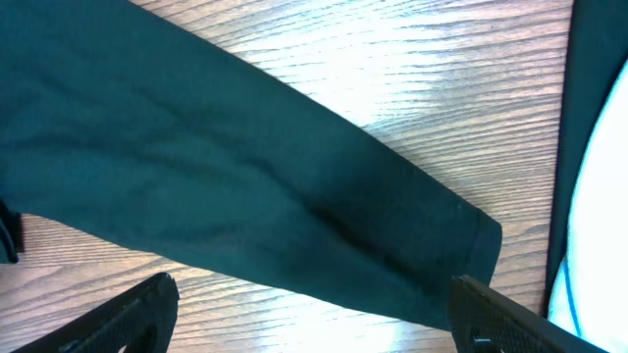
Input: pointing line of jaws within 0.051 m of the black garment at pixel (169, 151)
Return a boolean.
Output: false
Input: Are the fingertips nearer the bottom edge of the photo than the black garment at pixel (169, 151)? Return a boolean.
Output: True.
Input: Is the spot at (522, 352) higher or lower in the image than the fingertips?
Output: Lower.
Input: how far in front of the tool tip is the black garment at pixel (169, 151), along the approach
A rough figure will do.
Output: 0.18 m forward.
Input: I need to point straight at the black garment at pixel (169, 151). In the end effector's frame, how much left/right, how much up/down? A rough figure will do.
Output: 0.12 m left, 0.02 m down.
